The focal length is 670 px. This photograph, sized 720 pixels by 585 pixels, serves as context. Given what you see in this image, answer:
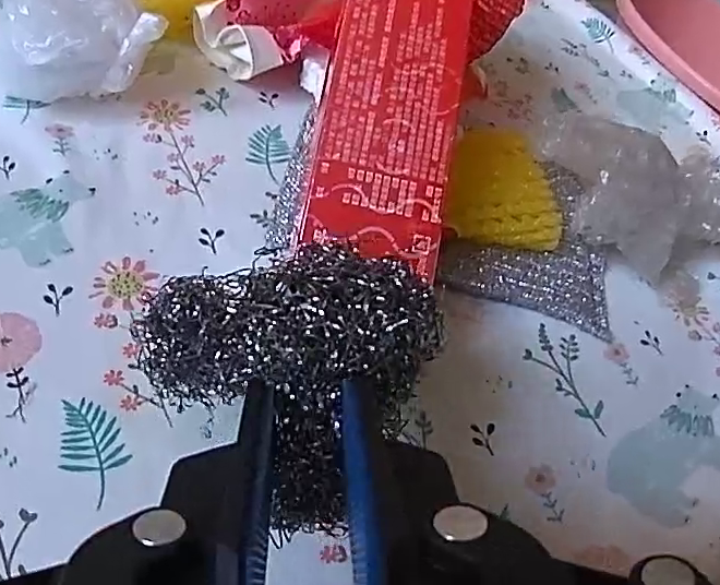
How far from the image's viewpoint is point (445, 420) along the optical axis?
0.647 ft

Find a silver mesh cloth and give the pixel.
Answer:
[523, 270]

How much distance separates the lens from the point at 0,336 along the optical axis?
17.4 centimetres

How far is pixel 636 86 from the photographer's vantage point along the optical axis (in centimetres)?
37.6

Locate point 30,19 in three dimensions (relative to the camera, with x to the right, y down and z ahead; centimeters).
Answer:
(-11.5, -9.5, 20.1)

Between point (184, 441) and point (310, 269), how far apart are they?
0.06 meters

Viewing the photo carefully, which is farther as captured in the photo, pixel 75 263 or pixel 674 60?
pixel 674 60

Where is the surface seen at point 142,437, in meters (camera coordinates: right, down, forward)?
(-0.057, 0.039, 0.170)

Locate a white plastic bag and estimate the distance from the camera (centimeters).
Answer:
(70, 24), 20.7 centimeters

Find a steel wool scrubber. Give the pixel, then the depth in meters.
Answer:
(294, 330), 0.133 meters

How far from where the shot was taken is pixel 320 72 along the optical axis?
257 mm

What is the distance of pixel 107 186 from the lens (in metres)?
0.22

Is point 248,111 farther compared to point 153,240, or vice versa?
point 248,111

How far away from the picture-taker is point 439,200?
193 mm

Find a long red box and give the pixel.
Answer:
[392,100]

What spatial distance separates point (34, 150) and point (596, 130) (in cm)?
20.9

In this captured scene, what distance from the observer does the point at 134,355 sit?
0.605 feet

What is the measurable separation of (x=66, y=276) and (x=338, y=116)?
9.7cm

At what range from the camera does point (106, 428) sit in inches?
6.60

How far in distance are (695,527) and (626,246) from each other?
11.2 centimetres

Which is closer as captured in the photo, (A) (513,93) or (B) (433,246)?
(B) (433,246)
